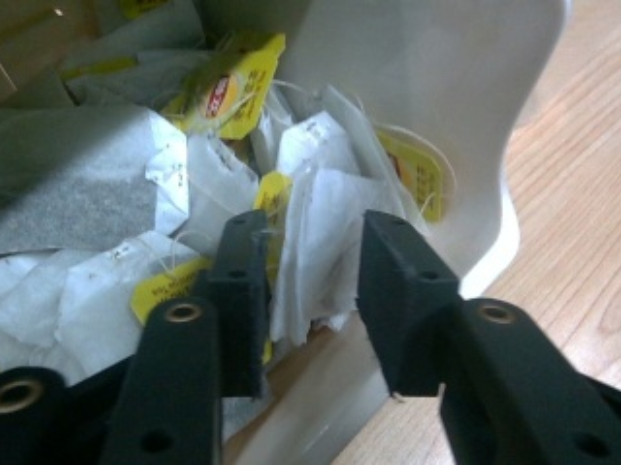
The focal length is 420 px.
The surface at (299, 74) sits 0.140 m from the camera.
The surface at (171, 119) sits 0.128 m from the camera.
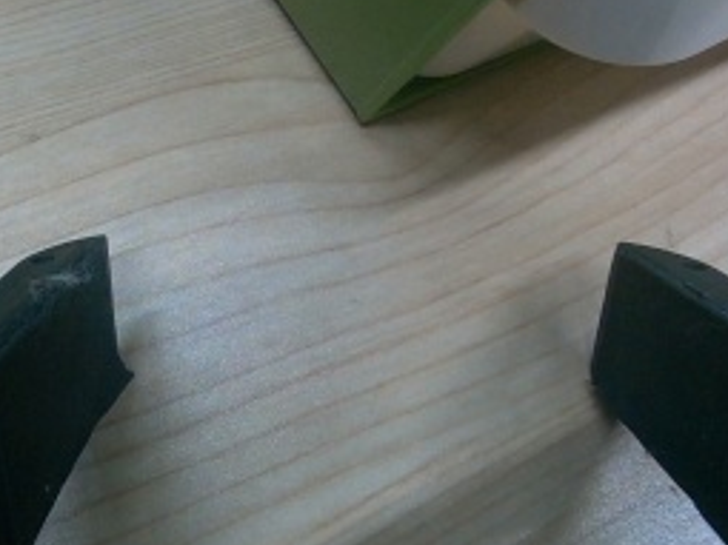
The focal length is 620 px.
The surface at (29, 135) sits 0.121 m from the camera.
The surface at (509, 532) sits 0.098 m from the camera.
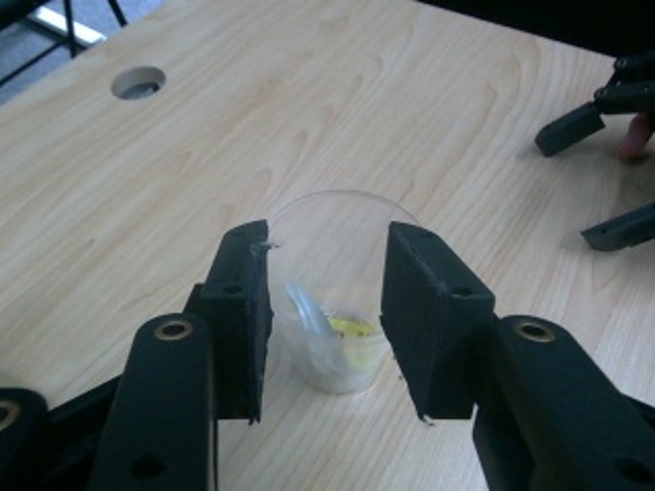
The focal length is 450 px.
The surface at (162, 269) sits 0.278 m from the camera.
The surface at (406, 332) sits 0.092 m from the camera.
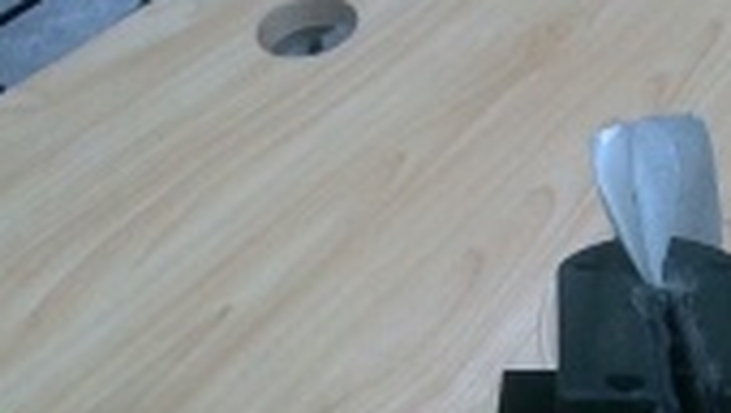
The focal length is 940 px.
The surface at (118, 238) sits 0.404 m from the camera.
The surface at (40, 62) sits 1.622 m from the camera.
